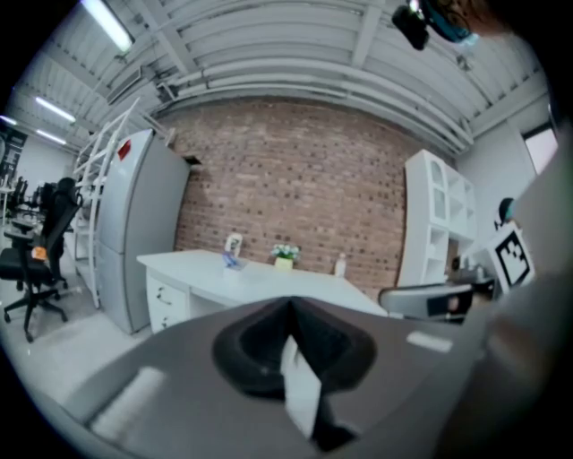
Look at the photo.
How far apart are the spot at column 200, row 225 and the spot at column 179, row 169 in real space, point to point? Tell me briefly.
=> Straight-line distance, the spot at column 200, row 225 to the spot at column 179, row 169: 52.9 centimetres.
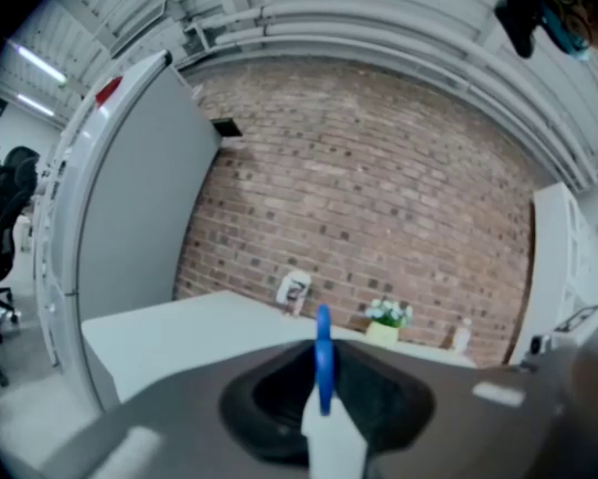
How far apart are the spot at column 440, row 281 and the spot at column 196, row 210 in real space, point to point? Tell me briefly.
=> Straight-line distance, the spot at column 440, row 281 to the spot at column 196, row 210: 131.1 centimetres.
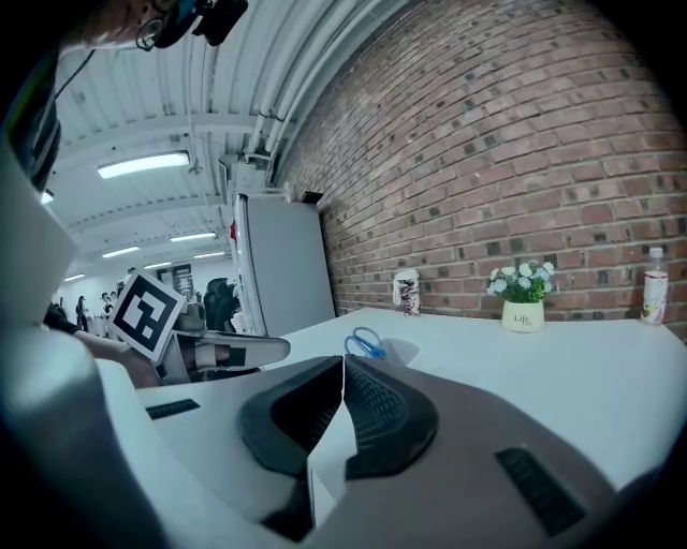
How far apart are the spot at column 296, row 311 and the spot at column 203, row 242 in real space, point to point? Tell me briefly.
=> Straight-line distance, the spot at column 296, row 311 to the spot at column 203, row 242: 391.9 centimetres.
